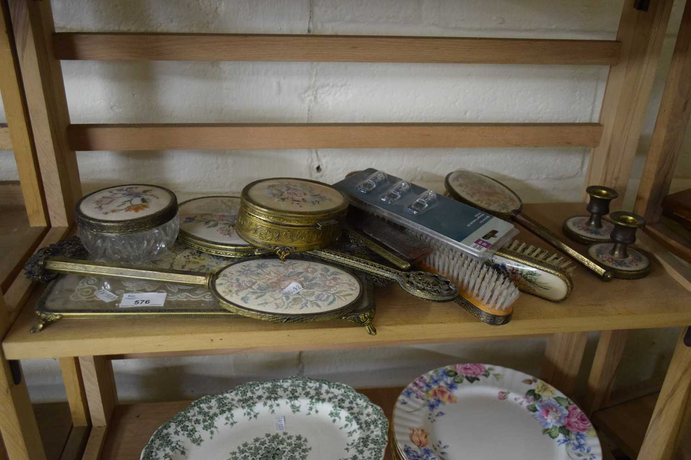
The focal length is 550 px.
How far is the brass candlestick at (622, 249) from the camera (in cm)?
68.8
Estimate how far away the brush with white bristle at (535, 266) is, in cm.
63.7
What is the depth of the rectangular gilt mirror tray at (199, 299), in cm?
58.1
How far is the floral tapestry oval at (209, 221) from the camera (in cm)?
72.3
